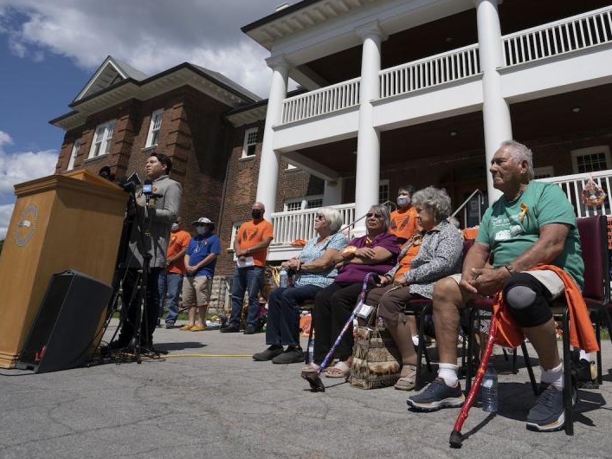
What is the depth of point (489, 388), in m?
2.23
